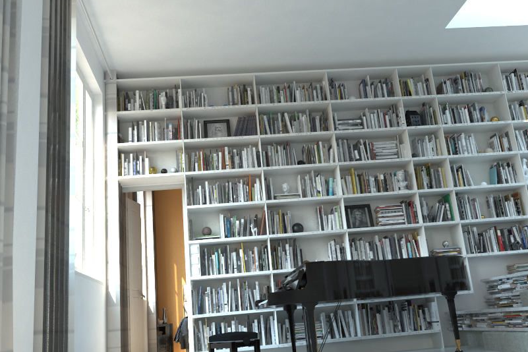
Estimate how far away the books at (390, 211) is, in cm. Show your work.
Endpoints: (374, 211), (402, 210)
Real size ≈ 30.9 cm
Size in the image = √((402 - 374)² + (211 - 210)²) = 28 px
Focal length ≈ 580 px
Depth = focal length × real size / size in the image = 580 × 30.9 / 28 = 640.1 cm
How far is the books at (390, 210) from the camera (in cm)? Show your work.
Endpoints: (374, 210), (402, 209)
Real size ≈ 31.3 cm
Size in the image = √((402 - 374)² + (210 - 209)²) = 28 px
Depth = focal length × real size / size in the image = 580 × 31.3 / 28 = 648.4 cm
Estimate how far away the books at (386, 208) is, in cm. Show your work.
Endpoints: (374, 209), (402, 207)
Real size ≈ 31.9 cm
Size in the image = √((402 - 374)² + (209 - 207)²) = 28 px
Depth = focal length × real size / size in the image = 580 × 31.9 / 28 = 660.8 cm
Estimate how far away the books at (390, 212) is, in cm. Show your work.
Endpoints: (376, 213), (402, 211)
Real size ≈ 29.4 cm
Size in the image = √((402 - 376)² + (213 - 211)²) = 26 px
Depth = focal length × real size / size in the image = 580 × 29.4 / 26 = 655.8 cm
